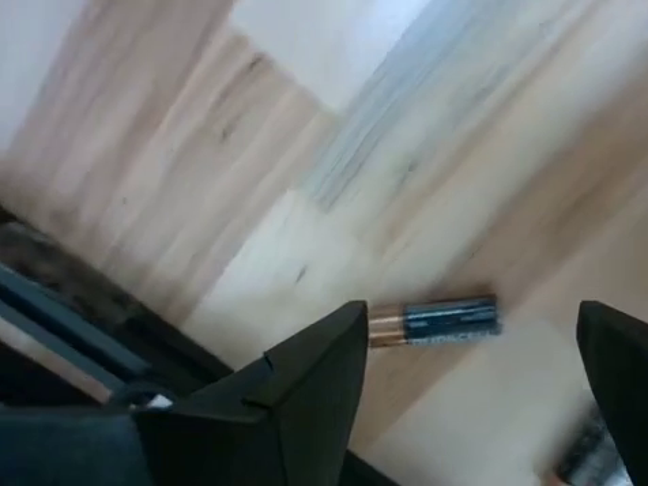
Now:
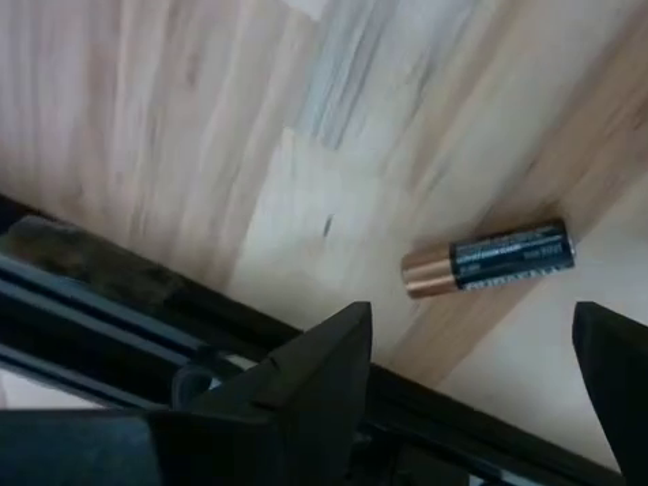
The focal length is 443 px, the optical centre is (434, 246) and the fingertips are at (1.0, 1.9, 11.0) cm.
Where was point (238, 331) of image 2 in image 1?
[185, 363]
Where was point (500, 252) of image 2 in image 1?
[443, 314]
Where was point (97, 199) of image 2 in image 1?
[90, 218]
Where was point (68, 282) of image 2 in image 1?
[36, 287]
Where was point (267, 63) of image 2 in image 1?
[290, 137]
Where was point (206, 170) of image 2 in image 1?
[208, 210]
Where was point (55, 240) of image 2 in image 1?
[31, 249]
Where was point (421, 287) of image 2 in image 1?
[376, 337]
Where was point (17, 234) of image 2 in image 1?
out of view
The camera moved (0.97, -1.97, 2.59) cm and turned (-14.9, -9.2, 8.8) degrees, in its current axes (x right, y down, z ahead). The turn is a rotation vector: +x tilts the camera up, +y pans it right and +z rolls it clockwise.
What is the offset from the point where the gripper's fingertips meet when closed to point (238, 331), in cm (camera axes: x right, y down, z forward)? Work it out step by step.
Match in image 1: (185, 363)
Lens distortion: small
Corrected for the turn = (185, 363) rotated by (14.9, 9.2, -8.8) degrees = (289, 269)
Shift in y = 269 − 331 = -62 px
Pixels from centre = 269 − 246 = 23 px
Depth = (focal length × move down − pixels from centre × move ahead) ÷ shift = (443 × (-1.97) − 23 × 2.59) ÷ (-62) = (-872.71 − 59.57) ÷ (-62) = -932.28 ÷ (-62) = 15.0 cm
Right of the camera = (x − centre x) × depth ÷ focal length = (238 − 434) × 15.0 ÷ 443 = -6.6 cm
Down from the camera = (y − centre y) × depth ÷ focal length = (331 − 246) × 15.0 ÷ 443 = 2.9 cm
Offset = (right, down, depth) − fingertips = (-6.6, 2.9, 15.0) − (1.0, 1.9, 11.0) = (-7.6, 1.0, 4.0) cm
Is that point where the fingertips would close? no
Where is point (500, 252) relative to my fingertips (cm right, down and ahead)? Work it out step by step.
Match in image 1: (443, 314)
Lens distortion: small
Corrected for the turn = (443, 314) rotated by (14.9, 9.2, -8.8) degrees = (516, 191)
Shift in y = 191 − 252 = -61 px
Pixels from centre = 191 − 246 = -55 px
Depth = (focal length × move down − pixels from centre × move ahead) ÷ shift = (443 × (-1.97) − (-55) × 2.59) ÷ (-61) = (-872.71 − (-142.45)) ÷ (-61) = -730.26 ÷ (-61) = 12.0 cm
Right of the camera = (x − centre x) × depth ÷ focal length = (500 − 434) × 12.0 ÷ 443 = 1.8 cm
Down from the camera = (y − centre y) × depth ÷ focal length = (252 − 246) × 12.0 ÷ 443 = 0.2 cm
Offset = (right, down, depth) − fingertips = (1.8, 0.2, 12.0) − (1.0, 1.9, 11.0) = (0.8, -1.7, 1.0) cm
Is that point where the fingertips would close? no
